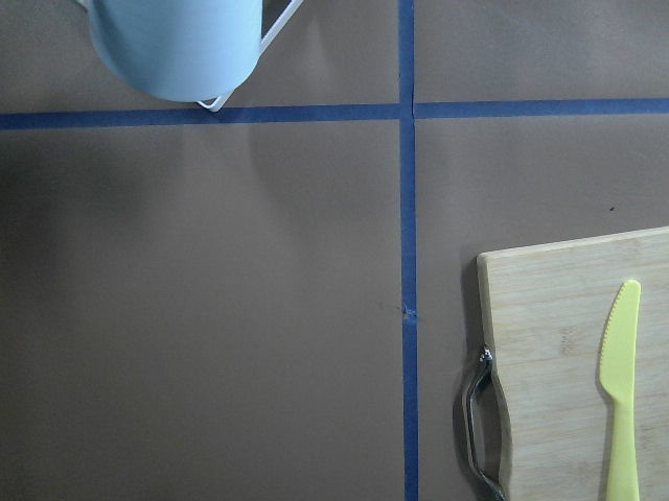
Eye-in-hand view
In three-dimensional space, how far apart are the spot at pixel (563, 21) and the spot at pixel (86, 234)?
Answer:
0.333 m.
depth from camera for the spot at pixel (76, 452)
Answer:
0.322 m.
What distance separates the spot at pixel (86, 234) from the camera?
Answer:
0.310 m.
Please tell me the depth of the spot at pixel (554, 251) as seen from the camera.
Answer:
0.309 m.
